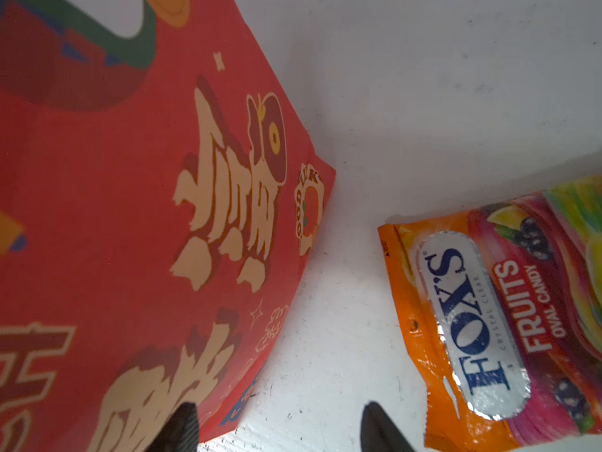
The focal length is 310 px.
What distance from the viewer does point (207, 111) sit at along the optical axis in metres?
0.10

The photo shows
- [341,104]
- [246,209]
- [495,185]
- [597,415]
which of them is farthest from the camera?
[341,104]

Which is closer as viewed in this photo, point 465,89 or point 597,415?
point 597,415

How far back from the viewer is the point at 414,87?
0.860 ft

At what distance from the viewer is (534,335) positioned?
169mm

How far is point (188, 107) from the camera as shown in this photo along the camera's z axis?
93mm

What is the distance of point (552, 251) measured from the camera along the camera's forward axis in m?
0.18

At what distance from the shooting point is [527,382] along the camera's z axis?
16.7cm

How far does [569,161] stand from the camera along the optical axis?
0.714 ft

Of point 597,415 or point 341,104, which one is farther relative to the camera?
point 341,104

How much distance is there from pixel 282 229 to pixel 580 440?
0.646ft

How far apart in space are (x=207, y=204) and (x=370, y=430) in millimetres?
80

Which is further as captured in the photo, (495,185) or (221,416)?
(495,185)

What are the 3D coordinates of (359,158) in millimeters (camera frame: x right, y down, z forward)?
(46, -51, 261)

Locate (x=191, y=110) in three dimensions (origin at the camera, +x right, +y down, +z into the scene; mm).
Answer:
(-33, -32, 94)

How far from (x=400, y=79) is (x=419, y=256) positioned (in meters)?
0.14

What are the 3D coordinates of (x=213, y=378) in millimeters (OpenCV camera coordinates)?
(-42, 68, 146)

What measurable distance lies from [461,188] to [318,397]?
0.17 metres

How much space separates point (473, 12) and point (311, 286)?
9.36 inches

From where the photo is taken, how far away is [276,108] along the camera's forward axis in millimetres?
153

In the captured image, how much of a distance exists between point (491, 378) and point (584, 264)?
0.07 meters

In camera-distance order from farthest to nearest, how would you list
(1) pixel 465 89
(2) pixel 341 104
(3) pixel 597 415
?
(2) pixel 341 104 → (1) pixel 465 89 → (3) pixel 597 415

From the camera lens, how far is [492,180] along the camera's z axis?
0.23m
